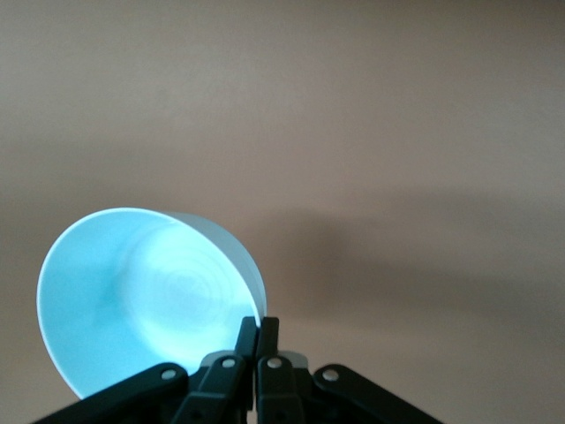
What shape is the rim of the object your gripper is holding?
Round, like a circle

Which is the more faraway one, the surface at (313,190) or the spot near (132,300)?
The surface at (313,190).

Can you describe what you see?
A black gripper is pinching the edge of a pale blue-white, cup-like container with its open end facing the camera, in front of a plain beige-brown surface with soft shadows.

